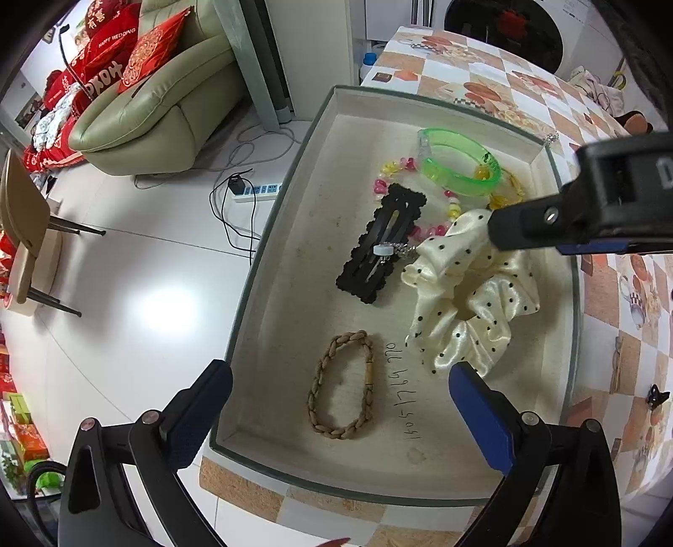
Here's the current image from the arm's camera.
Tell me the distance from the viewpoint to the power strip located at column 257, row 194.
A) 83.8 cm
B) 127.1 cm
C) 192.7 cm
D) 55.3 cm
A
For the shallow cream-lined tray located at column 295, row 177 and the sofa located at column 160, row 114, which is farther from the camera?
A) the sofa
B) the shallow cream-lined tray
A
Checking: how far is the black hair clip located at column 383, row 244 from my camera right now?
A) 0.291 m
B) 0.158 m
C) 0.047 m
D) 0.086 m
B
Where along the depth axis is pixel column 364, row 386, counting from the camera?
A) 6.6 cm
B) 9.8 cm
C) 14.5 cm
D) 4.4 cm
C
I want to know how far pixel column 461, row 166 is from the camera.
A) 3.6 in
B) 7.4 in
B
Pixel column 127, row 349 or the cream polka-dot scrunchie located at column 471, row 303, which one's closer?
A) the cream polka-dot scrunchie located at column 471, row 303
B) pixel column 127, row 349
A
